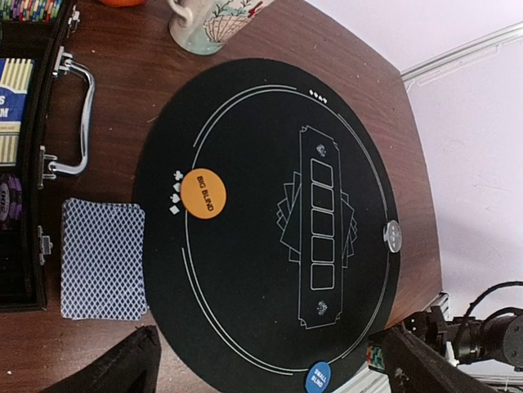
Can you tell if the mug is to the right of your hand? Return a boolean.
false
Considering only up and down in the image, which one takes the gripper toward the mug?
up
Is the orange disc marked BIG BLIND out of reach for the gripper fingertips if they can only go 30 cm in a straight line? Return a boolean.
false
